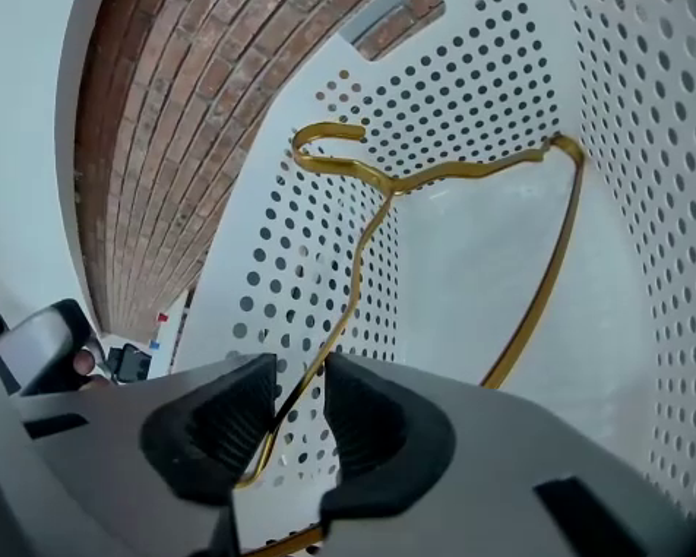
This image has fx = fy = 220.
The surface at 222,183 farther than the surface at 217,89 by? about 243 millimetres
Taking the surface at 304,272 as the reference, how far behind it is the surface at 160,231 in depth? about 575 millimetres
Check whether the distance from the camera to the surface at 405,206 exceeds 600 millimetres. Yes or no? no
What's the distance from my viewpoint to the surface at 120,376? about 1661 millimetres
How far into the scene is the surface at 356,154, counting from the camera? about 216 millimetres
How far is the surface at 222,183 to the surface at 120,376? about 2857 millimetres
